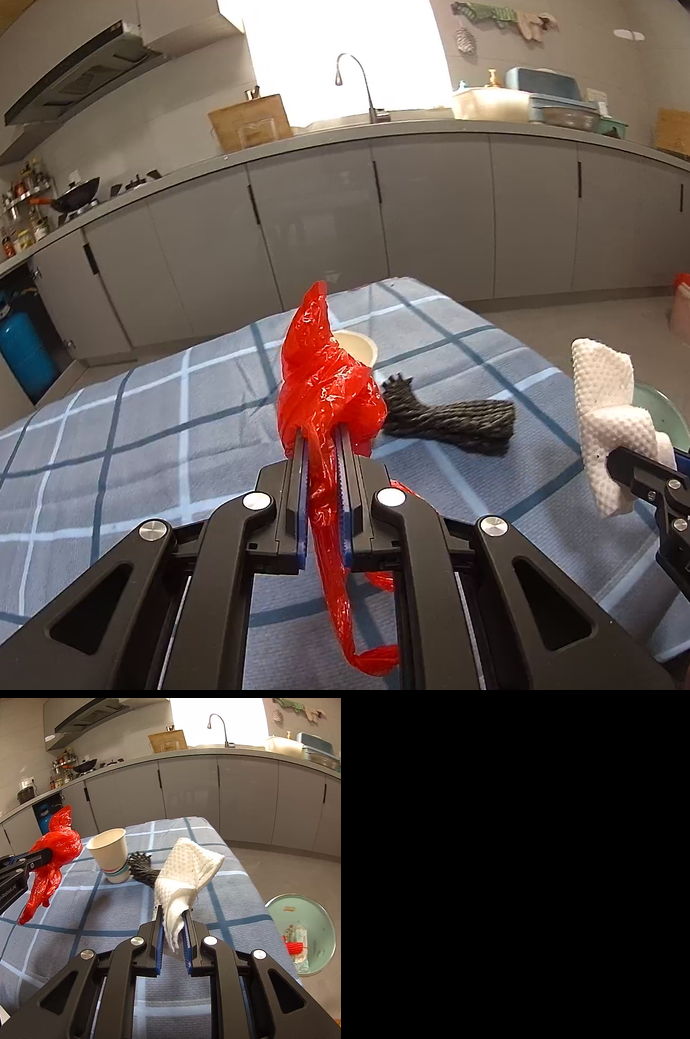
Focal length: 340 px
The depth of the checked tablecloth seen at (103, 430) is 32 cm.
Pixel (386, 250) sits 118 cm from the camera.
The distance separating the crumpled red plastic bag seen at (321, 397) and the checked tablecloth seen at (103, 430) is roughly 37 cm.
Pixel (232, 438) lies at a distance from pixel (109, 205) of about 129 cm.
